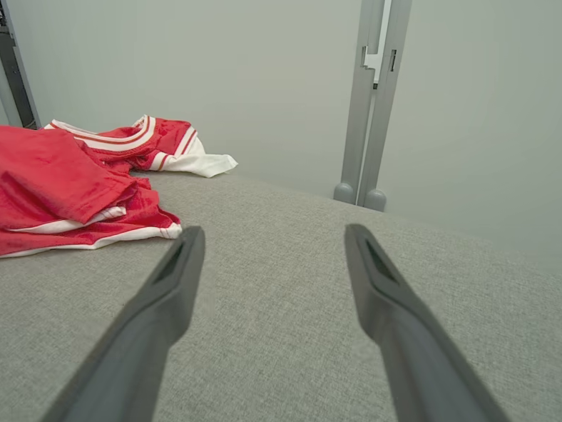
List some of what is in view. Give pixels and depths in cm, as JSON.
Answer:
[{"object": "garment", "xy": [19, 187], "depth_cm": 30.8}]

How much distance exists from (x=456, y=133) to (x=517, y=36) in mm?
163

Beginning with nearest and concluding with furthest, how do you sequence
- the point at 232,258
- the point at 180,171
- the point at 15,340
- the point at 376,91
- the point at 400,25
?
the point at 15,340 < the point at 232,258 < the point at 180,171 < the point at 400,25 < the point at 376,91

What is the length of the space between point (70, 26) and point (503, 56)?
0.983 meters

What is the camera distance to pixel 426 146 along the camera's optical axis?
65.0cm

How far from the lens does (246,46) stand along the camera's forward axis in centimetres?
70.9

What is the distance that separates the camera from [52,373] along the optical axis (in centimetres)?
20.5

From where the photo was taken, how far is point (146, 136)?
1.542 ft

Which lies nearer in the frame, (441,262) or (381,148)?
(441,262)

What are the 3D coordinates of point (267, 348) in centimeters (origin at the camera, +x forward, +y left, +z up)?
(22.4, 0.9, -8.8)

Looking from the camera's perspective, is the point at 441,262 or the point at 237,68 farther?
the point at 237,68

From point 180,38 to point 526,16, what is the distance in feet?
2.102

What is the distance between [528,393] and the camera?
0.208 m

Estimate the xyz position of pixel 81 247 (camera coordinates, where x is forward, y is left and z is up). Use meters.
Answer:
(0.304, 0.178, -0.033)

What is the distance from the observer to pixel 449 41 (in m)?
0.563

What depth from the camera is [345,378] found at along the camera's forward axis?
0.687 ft

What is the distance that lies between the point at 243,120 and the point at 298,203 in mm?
444

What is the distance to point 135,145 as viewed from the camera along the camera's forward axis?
1.469 feet
